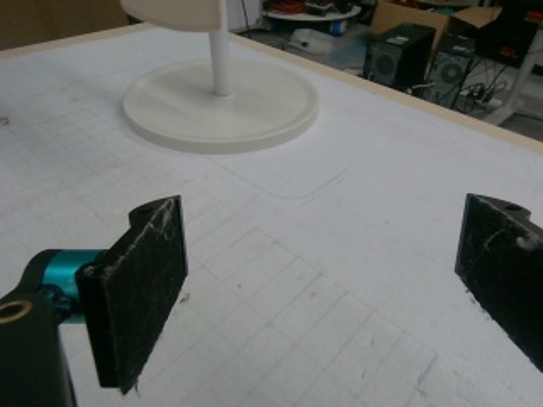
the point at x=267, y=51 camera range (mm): 548
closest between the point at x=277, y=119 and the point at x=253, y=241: point at x=253, y=241
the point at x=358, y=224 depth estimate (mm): 268
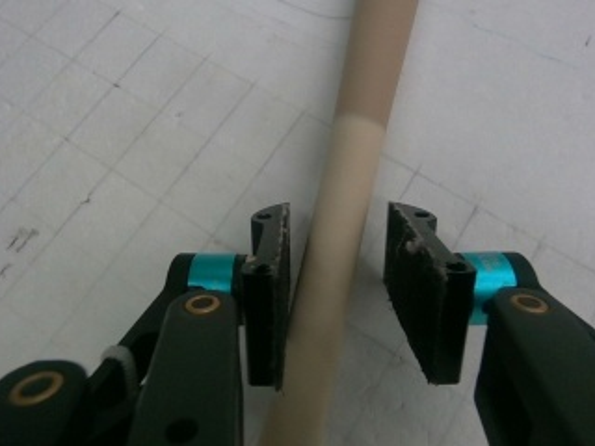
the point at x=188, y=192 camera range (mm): 120
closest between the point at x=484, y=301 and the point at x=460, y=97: point at x=484, y=301
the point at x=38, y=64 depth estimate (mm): 135
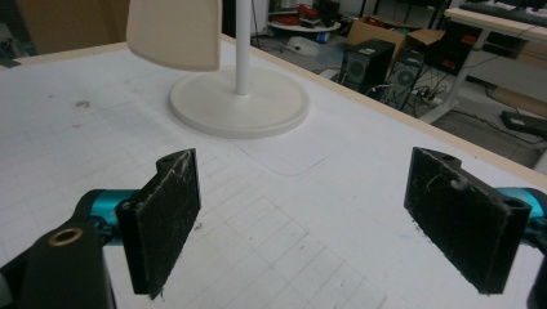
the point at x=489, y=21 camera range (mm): 1172
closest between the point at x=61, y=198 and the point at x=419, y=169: point at x=419, y=169
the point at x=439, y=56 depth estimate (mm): 2451
